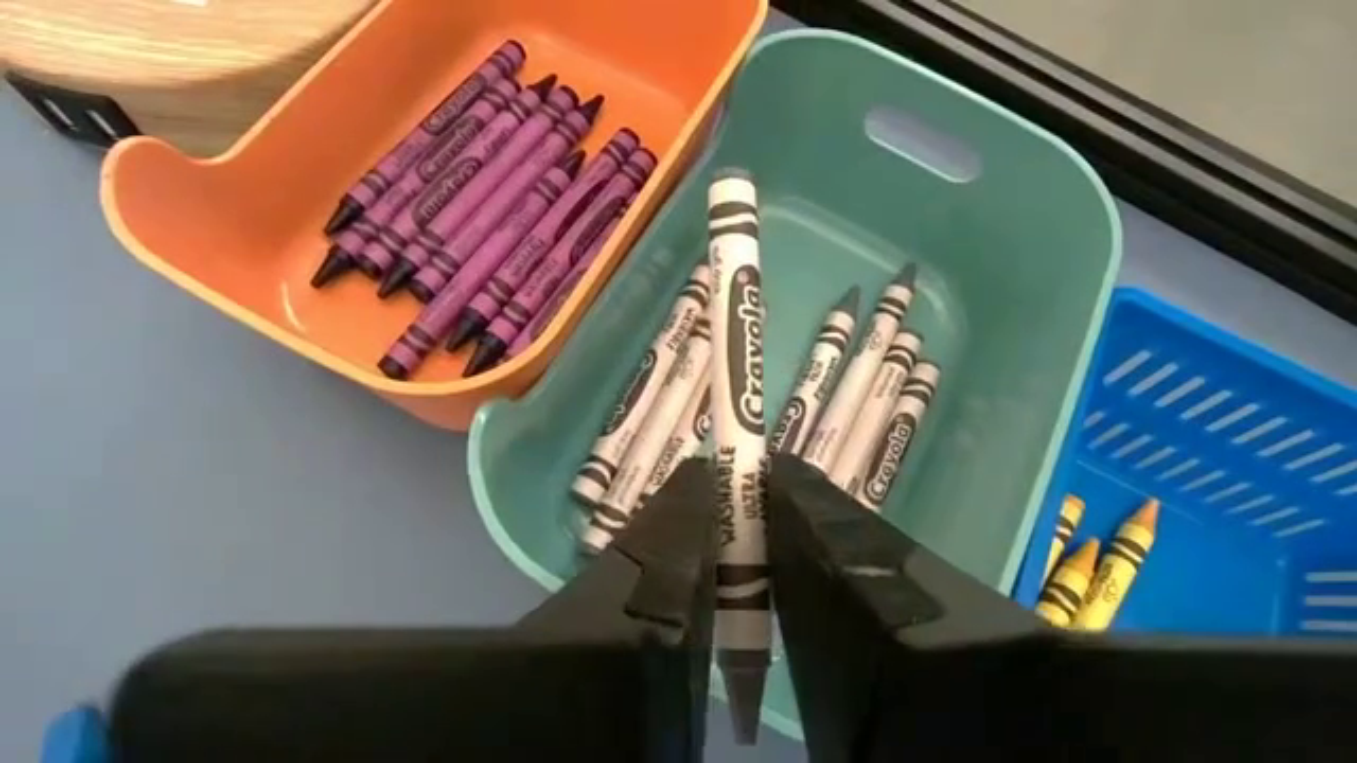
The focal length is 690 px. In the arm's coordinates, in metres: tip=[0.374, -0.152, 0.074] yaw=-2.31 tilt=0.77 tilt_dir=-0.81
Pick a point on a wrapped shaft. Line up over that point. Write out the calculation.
Wrapped shaft: at (734, 450)
Going straight down, the gripper lands at: (696, 565)
Offset right in the image ≈ -0.002 m
Offset up in the image ≈ 0.005 m
Image right, in the arm's axes = (cos(yaw), sin(yaw)) = (cos(-2.31), sin(-2.31)) = (-0.674, -0.739)
Image up, in the arm's axes = (-sin(yaw), cos(yaw)) = (0.739, -0.674)
Move = offset right · image right + offset up · image up = -0.002 · (-0.674, -0.739) + 0.005 · (0.739, -0.674) = (0.005, -0.002) m
New position = tip + move = (0.374, -0.152) + (0.005, -0.002) = (0.379, -0.154) m
Length of the move = √(0.005² + (-0.002)²) = 0.005 m
Lined up to begin with (within 0.02 m)? 0.005 < 0.02, so yes
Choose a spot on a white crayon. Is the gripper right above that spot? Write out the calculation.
White crayon: at (730, 318)
Going straight down, the gripper lands at: (696, 565)
Offset right in the image ≈ -0.002 m
Offset up in the image ≈ 0.026 m
Image right, in the arm's axes = (cos(yaw), sin(yaw)) = (cos(-2.31), sin(-2.31)) = (-0.674, -0.739)
Image up, in the arm's axes = (-sin(yaw), cos(yaw)) = (0.739, -0.674)
Move = offset right · image right + offset up · image up = -0.002 · (-0.674, -0.739) + 0.026 · (0.739, -0.674) = (0.021, -0.016) m
New position = tip + move = (0.374, -0.152) + (0.021, -0.016) = (0.395, -0.168) m
Length of the move = √(0.021² + (-0.016)²) = 0.026 m
Lined up (within 0.02 m)? 0.026 ≥ 0.02, so no
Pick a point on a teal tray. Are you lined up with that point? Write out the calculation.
Teal tray: at (997, 157)
Going straight down, the gripper lands at: (696, 565)
Offset right in the image ≈ 0.077 m
Offset up in the image ≈ 0.098 m
Image right, in the arm's axes = (cos(yaw), sin(yaw)) = (cos(-2.31), sin(-2.31)) = (-0.674, -0.739)
Image up, in the arm's axes = (-sin(yaw), cos(yaw)) = (0.739, -0.674)
Move = offset right · image right + offset up · image up = 0.077 · (-0.674, -0.739) + 0.098 · (0.739, -0.674) = (0.021, -0.123) m
New position = tip + move = (0.374, -0.152) + (0.021, -0.123) = (0.395, -0.275) m
Length of the move = √(0.021² + (-0.123)²) = 0.125 m
Lined up (within 0.02 m)? 0.125 ≥ 0.02, so no
